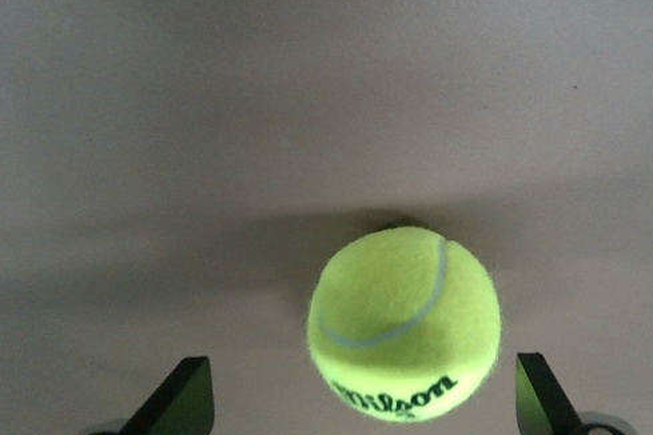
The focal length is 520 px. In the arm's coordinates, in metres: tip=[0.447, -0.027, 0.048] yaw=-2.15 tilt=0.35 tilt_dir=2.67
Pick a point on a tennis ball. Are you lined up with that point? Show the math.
Tennis ball: at (405, 320)
Going straight down, the gripper lands at: (364, 364)
Gap right in the image ≈ 0.013 m
Gap up in the image ≈ 0.012 m
Image right, in the arm's axes = (cos(yaw), sin(yaw)) = (cos(-2.15), sin(-2.15)) = (-0.547, -0.837)
Image up, in the arm's axes = (-sin(yaw), cos(yaw)) = (0.837, -0.547)
Move = gap right × image right + gap up × image up = 0.013 × (-0.547, -0.837) + 0.012 × (0.837, -0.547) = (0.003, -0.017) m
Goal = tip + move = (0.447, -0.027) + (0.003, -0.017) = (0.450, -0.044) m
Distance to move = √(0.003² + (-0.017)²) = 0.017 m
Lined up (within 0.02 m)? 0.017 < 0.02, so yes
